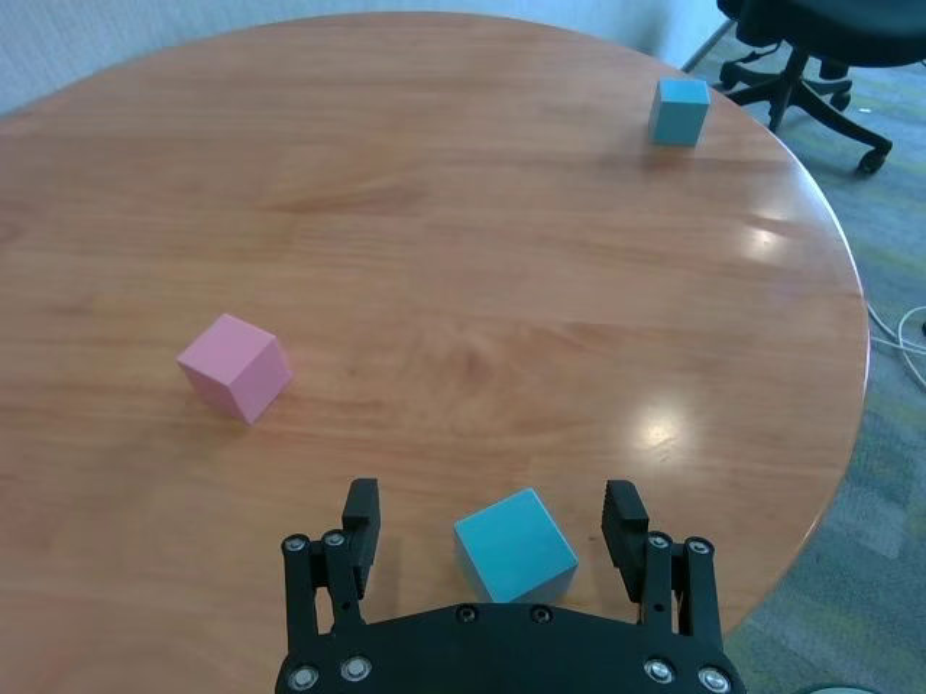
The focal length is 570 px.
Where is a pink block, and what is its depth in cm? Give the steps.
Location: (235, 366)
Endpoints: (202, 331), (273, 401)
Size in pixels = √((273 − 202)² + (401 − 331)²) = 100 px
Real size ≈ 4.3 cm
Depth = focal length × real size / size in pixels = 570 × 4.3 / 100 = 24.5 cm
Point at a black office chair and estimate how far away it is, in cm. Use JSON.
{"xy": [810, 44], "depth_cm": 132.5}
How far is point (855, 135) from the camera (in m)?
1.60
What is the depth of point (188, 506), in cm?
22.6
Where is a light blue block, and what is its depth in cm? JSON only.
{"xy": [514, 542], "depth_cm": 18.1}
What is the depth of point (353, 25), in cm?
51.7
